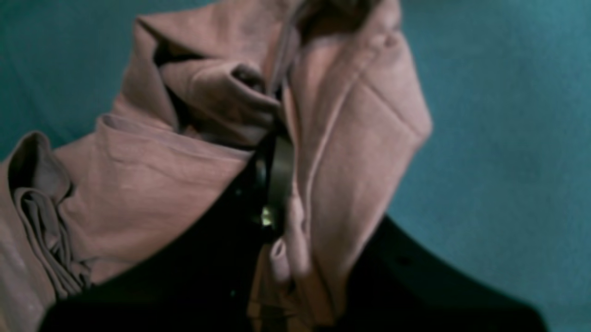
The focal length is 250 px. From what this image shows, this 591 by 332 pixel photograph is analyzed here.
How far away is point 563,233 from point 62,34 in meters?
0.337

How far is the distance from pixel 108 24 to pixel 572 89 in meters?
0.272

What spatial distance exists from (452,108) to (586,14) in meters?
0.062

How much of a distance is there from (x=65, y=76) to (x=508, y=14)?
28.5 cm

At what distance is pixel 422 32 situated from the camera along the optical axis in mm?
118

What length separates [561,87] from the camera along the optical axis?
10.1 centimetres

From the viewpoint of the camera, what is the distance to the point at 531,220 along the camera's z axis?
10.3 cm

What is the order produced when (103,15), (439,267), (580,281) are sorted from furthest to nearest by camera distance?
(103,15)
(580,281)
(439,267)

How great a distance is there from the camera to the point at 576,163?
9.9cm

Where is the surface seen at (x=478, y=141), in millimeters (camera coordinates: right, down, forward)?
(79, -11, 109)

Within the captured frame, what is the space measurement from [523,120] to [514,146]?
11mm

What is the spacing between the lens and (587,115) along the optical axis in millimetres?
99

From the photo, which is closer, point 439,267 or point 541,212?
point 439,267

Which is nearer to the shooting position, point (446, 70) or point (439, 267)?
point (439, 267)

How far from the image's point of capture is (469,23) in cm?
11.3

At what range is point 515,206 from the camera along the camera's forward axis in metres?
0.104

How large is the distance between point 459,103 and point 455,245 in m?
0.063

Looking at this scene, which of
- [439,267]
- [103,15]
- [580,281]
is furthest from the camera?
[103,15]

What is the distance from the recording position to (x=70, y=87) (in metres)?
0.192

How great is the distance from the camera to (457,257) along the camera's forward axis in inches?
4.32

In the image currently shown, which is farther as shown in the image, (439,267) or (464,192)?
(464,192)

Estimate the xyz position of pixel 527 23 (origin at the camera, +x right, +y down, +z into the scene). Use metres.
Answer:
(0.098, -0.061, 0.106)

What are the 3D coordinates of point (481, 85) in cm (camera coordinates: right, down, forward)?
(8.1, -3.5, 11.0)
